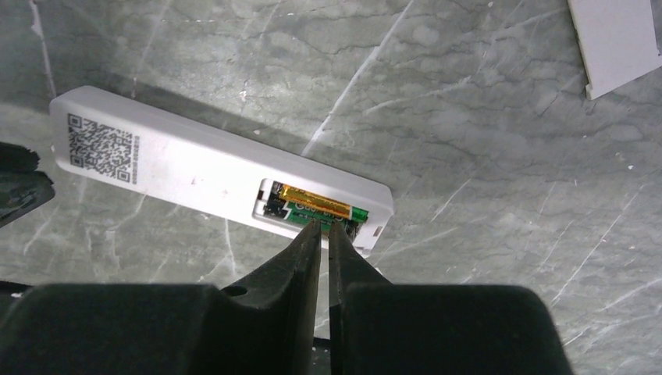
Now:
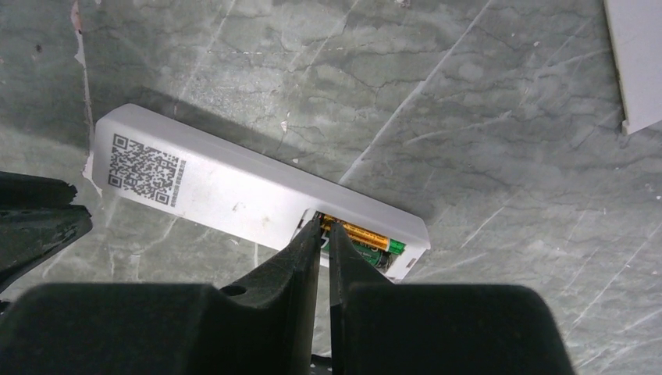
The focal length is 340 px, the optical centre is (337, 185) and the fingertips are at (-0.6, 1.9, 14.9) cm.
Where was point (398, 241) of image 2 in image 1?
[361, 208]
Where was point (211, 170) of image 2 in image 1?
[165, 144]
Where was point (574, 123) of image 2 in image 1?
[536, 89]
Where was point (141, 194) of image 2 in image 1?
[103, 173]
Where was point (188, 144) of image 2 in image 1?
[142, 121]
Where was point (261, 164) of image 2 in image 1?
[219, 138]
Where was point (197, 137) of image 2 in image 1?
[152, 114]
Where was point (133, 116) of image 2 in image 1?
[86, 95]
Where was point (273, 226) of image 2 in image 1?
[233, 198]
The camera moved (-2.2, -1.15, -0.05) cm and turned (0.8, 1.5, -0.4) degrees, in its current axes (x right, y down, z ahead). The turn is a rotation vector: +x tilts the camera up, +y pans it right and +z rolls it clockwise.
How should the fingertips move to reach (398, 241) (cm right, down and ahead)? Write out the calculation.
Same point in image 1: (361, 208)
Lens distortion: small
Corrected for the turn = (361, 208) rotated by (-0.8, -1.5, 0.4) degrees = (352, 213)
Disparity in x = 352 - 398 = -46 px
Pixels from centre = 352 - 337 = 15 px
Depth = (focal length * move right - pixels from centre * move ahead) / disparity = (340 * (-2.2) - 15 * (-0.05)) / (-46) = (-748 - (-0.75)) / (-46) = -747.25 / (-46) = 16.2 cm
Right of the camera = (x - centre x) * depth / focal length = (398 - 337) * 16.2 / 340 = 2.9 cm
Down from the camera = (y - centre y) * depth / focal length = (241 - 185) * 16.2 / 340 = 2.7 cm
Offset = (right, down, depth) - fingertips = (2.9, 2.7, 16.2) - (-0.6, 1.9, 14.9) = (3.5, 0.8, 1.3) cm
Is that point where the fingertips would close? maybe
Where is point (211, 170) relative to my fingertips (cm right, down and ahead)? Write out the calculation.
Same point in image 1: (165, 144)
Lens distortion: small
Corrected for the turn = (165, 144) rotated by (-0.8, -1.5, 0.4) degrees = (154, 147)
Disparity in x = 154 - 211 = -57 px
Pixels from centre = 154 - 337 = -183 px
Depth = (focal length * move right - pixels from centre * move ahead) / disparity = (340 * (-2.2) - (-183) * (-0.05)) / (-57) = (-748 - 9.15) / (-57) = -757.15 / (-57) = 13.3 cm
Right of the camera = (x - centre x) * depth / focal length = (211 - 337) * 13.3 / 340 = -4.9 cm
Down from the camera = (y - centre y) * depth / focal length = (170 - 185) * 13.3 / 340 = -0.6 cm
Offset = (right, down, depth) - fingertips = (-4.9, -0.6, 13.3) - (-0.6, 1.9, 14.9) = (-4.3, -2.5, -1.6) cm
Is that point where the fingertips would close? no
